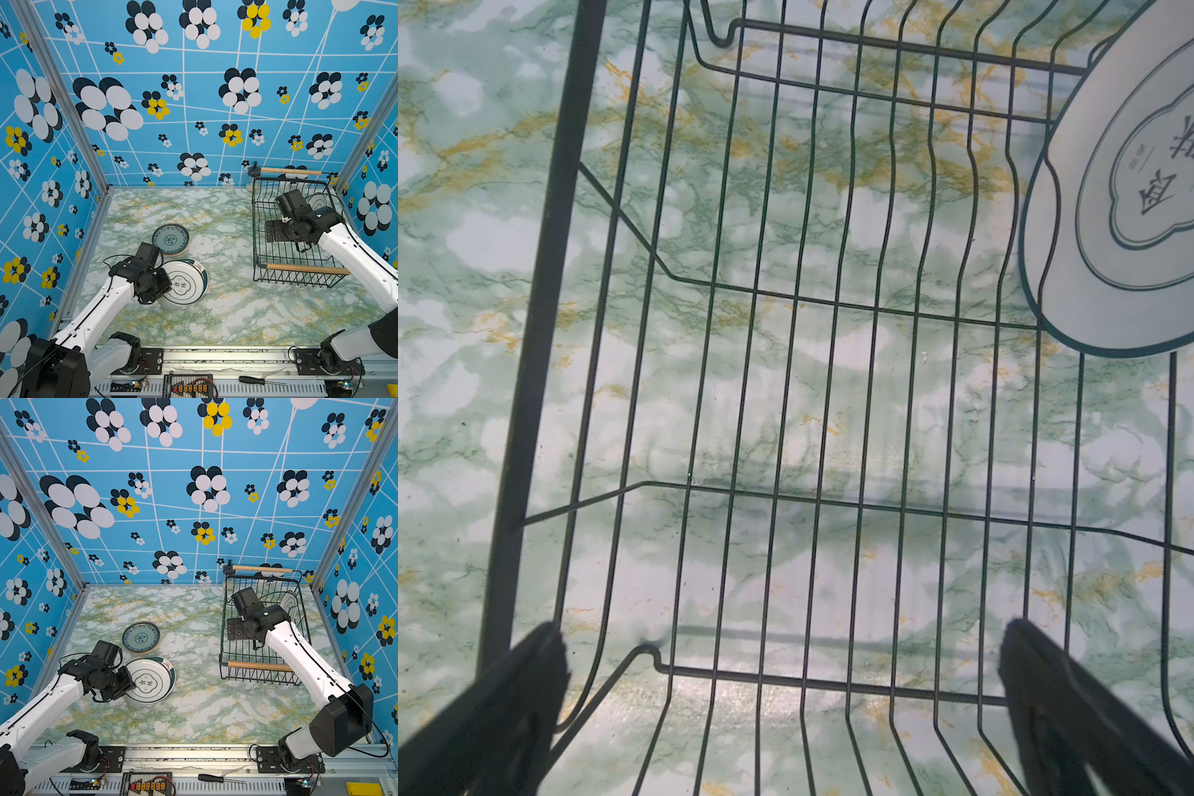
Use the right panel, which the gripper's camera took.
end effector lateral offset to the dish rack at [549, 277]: left by 7 cm
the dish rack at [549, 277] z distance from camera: 15 cm
